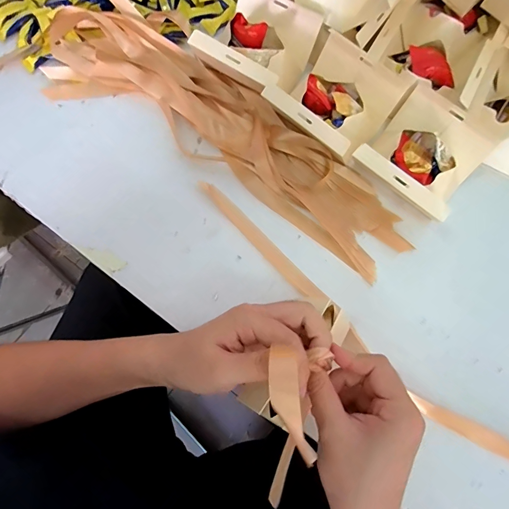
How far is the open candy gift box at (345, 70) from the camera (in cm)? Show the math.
Endpoints: (264, 87), (353, 153)
Real size: about 14.4 cm
Size in the image = sqrt((353 - 264)^2 + (153 - 87)^2) = 111 px
Focal length: about 370 px
Distance = focal length * real size / size in the image = 370 * 14.4 / 111 = 48.0 cm
